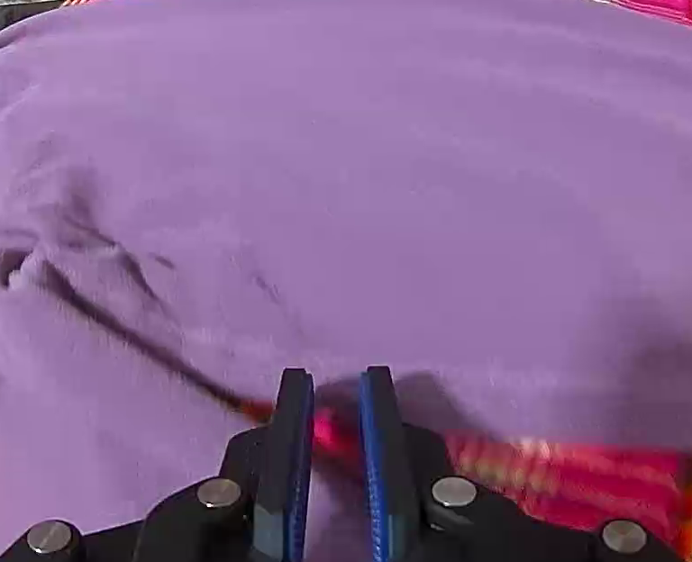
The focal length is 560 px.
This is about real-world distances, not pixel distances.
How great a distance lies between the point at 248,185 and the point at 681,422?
152 millimetres

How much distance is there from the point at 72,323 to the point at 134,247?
0.040 meters

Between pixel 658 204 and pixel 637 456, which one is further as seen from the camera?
pixel 658 204

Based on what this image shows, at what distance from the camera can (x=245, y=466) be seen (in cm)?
9.1

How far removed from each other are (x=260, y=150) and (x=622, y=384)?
14.1 cm

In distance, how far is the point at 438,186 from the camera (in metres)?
0.169

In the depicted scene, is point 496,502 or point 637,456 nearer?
point 496,502

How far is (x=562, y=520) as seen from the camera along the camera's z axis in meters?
0.115

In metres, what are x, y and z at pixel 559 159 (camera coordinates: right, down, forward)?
(0.069, -0.038, 0.166)

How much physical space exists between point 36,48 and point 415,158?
0.262 meters

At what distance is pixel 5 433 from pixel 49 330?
0.041 meters

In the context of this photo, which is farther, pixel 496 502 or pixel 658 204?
pixel 658 204

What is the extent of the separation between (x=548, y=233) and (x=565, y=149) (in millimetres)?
35

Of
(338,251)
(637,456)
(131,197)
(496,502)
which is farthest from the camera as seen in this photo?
(131,197)

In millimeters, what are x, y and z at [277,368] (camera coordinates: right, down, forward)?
(-18, 23, 145)

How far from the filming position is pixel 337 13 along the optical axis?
22.9 centimetres

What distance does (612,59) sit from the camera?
0.600 ft

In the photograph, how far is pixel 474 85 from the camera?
0.624 ft

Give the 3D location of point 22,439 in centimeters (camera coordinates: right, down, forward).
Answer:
(-10.0, 5.1, 14.6)

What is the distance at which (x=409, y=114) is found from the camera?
18.8 centimetres

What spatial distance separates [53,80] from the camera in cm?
25.9

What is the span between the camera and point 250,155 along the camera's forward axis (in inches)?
7.60

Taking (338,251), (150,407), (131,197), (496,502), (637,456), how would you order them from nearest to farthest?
(496,502) → (637,456) → (150,407) → (338,251) → (131,197)
